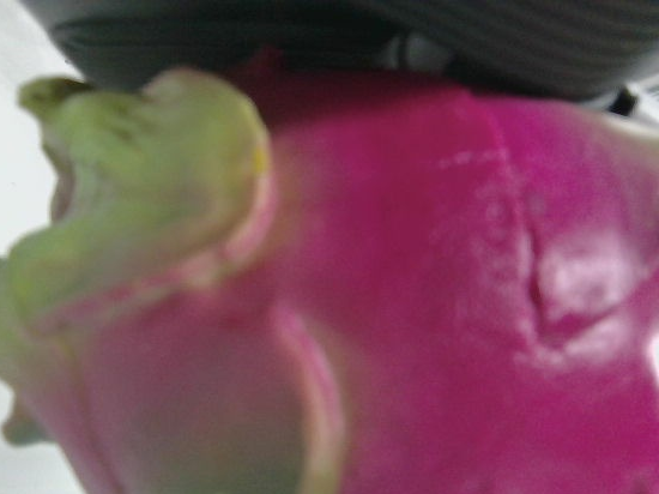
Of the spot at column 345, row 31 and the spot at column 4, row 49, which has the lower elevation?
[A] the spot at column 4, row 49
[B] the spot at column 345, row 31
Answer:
A
